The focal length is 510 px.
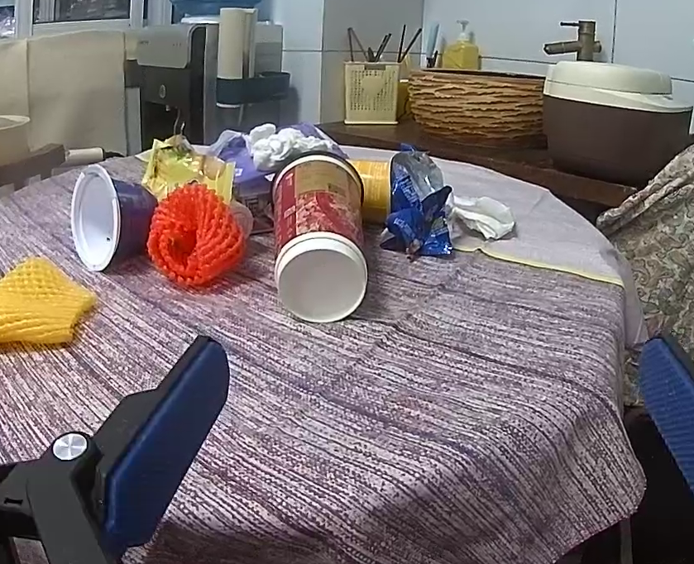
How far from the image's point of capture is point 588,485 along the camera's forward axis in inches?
10.56

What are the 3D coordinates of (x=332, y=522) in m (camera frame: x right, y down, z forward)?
(-0.010, 0.109, 0.212)

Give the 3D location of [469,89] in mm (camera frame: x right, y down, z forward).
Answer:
(221, -351, 868)

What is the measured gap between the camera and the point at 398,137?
1024mm

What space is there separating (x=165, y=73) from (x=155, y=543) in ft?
3.885

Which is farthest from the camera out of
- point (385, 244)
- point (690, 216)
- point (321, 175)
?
point (690, 216)

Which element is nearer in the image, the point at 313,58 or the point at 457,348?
the point at 457,348

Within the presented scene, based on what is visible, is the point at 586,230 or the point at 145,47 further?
the point at 145,47

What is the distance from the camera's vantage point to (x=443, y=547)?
0.240m

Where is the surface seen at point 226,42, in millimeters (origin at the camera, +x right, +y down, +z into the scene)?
(-290, -522, 1037)

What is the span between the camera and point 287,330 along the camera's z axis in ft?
1.152

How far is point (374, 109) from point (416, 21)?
366mm

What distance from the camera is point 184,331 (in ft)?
1.120

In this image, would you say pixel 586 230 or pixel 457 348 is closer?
pixel 457 348

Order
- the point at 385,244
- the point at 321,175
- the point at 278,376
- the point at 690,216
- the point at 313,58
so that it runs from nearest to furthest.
1. the point at 278,376
2. the point at 321,175
3. the point at 385,244
4. the point at 690,216
5. the point at 313,58

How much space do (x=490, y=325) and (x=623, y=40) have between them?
3.301 feet

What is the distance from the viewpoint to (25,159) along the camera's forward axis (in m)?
0.770

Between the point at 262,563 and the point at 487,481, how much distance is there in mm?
118

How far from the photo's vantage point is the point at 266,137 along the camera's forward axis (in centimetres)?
47.8

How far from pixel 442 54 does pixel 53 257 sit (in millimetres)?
1140

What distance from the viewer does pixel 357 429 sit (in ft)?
0.858

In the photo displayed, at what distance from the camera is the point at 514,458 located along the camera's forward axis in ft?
0.811

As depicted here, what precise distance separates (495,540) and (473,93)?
801 millimetres
